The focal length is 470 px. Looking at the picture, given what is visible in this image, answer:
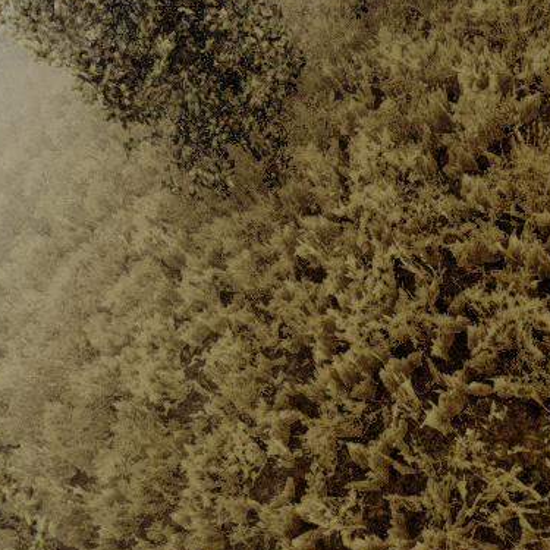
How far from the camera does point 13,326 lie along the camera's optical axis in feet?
23.4

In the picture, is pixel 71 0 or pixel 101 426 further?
pixel 101 426

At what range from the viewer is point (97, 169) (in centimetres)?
775

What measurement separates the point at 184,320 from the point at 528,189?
3.72 metres

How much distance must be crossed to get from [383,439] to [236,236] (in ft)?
9.42

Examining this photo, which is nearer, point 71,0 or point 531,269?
point 531,269

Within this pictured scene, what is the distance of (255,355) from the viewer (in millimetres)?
4627

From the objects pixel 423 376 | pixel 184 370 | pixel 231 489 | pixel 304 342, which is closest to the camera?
pixel 423 376

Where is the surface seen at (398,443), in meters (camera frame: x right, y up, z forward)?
(0.89, -1.22, 3.22)

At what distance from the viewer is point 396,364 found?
3513 millimetres

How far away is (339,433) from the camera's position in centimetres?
339

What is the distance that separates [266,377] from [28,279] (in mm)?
5272

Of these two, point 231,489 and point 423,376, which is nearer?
point 423,376

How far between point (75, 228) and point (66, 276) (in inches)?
66.5

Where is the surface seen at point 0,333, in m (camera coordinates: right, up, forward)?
(-4.39, -0.98, 7.55)

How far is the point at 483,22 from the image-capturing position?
16.5 ft

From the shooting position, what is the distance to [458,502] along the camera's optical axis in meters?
2.89

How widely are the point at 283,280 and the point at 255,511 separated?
2.17 meters

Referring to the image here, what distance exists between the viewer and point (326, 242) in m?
4.85

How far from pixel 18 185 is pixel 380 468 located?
953 cm

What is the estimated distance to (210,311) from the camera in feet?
16.7

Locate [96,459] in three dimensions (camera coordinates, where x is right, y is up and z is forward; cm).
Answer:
(-187, -195, 474)

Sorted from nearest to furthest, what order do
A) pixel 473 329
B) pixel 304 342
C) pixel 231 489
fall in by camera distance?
pixel 473 329
pixel 231 489
pixel 304 342
